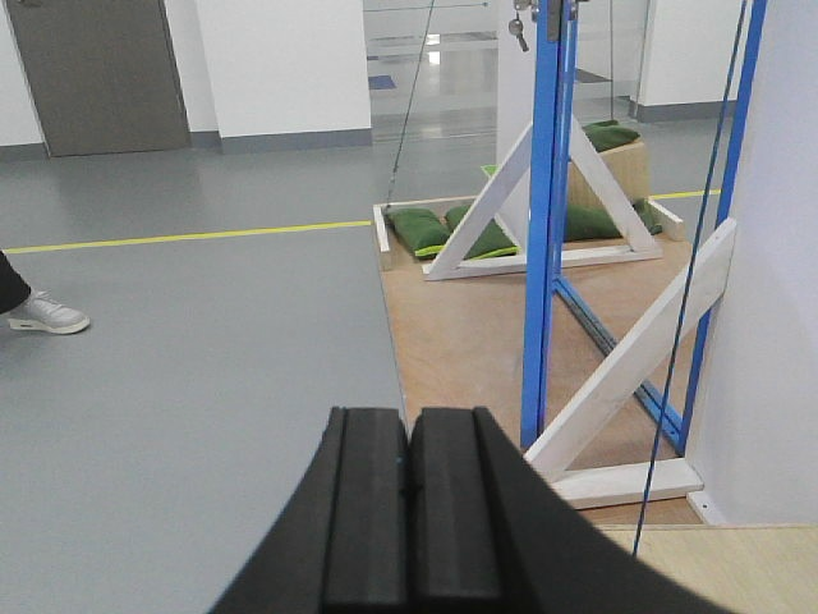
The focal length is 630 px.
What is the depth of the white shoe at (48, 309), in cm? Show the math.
Actual span ≈ 11.1 cm
Edges: (47, 330), (50, 298)
Span in the image = √((50 - 47)² + (330 - 298)²) = 32 px
Depth = focal length × actual span / span in the image = 630 × 11.1 / 32 = 218.5 cm
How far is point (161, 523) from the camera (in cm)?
134.7
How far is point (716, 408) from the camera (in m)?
1.230
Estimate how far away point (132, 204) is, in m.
3.341
